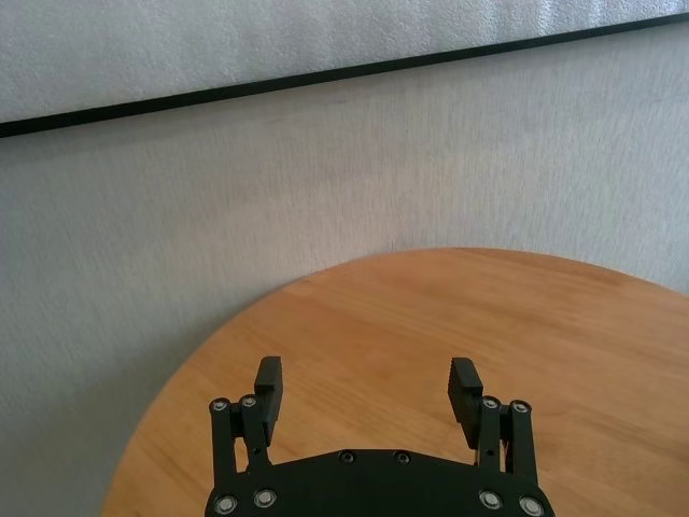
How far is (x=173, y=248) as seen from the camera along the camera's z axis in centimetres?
47.8

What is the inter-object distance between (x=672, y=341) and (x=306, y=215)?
403 millimetres

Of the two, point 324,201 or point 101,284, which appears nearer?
point 101,284

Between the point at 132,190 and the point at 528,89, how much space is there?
528 millimetres

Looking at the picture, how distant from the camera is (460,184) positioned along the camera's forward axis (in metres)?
0.611

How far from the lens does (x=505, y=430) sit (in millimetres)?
138

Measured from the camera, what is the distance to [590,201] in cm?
75.2

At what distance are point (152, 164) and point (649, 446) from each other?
497mm

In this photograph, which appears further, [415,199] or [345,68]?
[415,199]

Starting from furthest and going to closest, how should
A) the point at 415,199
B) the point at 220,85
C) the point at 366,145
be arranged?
1. the point at 415,199
2. the point at 366,145
3. the point at 220,85

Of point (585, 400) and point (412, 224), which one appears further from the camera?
point (412, 224)

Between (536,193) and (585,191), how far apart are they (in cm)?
11.8

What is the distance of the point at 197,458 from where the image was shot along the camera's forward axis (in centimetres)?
34.1

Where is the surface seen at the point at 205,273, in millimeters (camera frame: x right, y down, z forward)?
(-161, 12, 507)

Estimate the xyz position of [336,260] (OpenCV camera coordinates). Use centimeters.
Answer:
(-0.4, -0.4, 57.8)

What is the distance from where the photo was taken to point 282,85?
1.391ft

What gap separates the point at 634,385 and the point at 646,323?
9.4 centimetres

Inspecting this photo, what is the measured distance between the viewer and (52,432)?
511 mm

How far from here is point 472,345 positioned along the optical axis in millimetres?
420

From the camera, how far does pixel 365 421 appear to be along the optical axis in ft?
1.166

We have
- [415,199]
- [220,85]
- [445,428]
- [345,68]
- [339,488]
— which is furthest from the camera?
[415,199]

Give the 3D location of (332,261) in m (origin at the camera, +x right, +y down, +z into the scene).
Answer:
(-0.010, -0.002, 0.576)

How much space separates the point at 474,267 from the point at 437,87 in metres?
0.231
